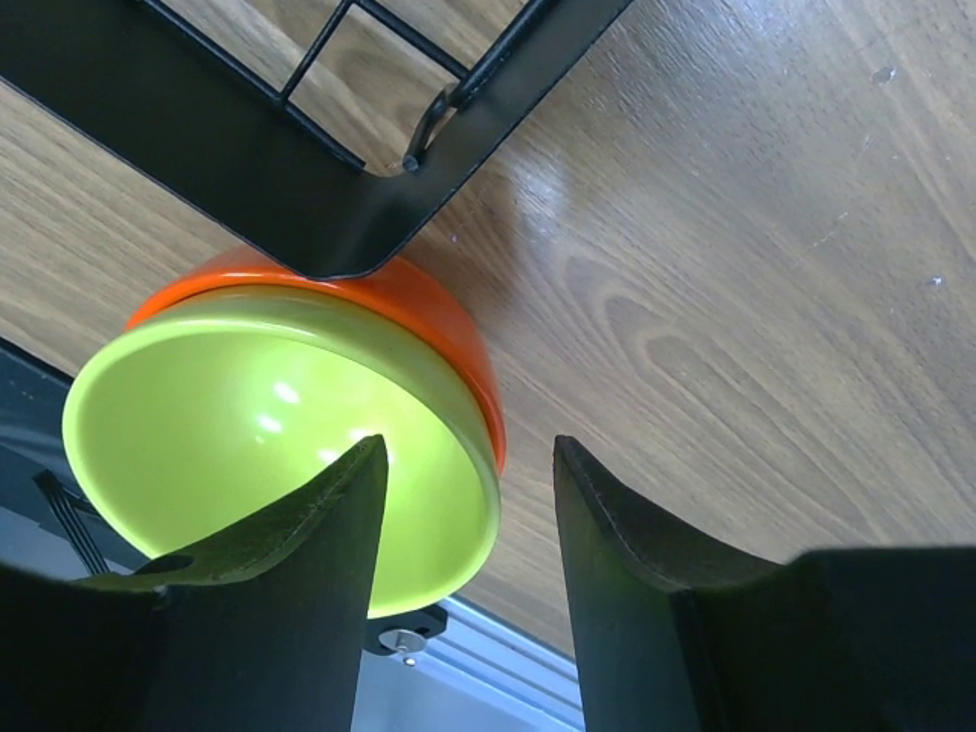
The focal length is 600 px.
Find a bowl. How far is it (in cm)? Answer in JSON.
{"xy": [224, 400], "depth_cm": 18.3}
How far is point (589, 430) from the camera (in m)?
0.243
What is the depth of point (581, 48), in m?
0.090
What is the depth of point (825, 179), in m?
0.168
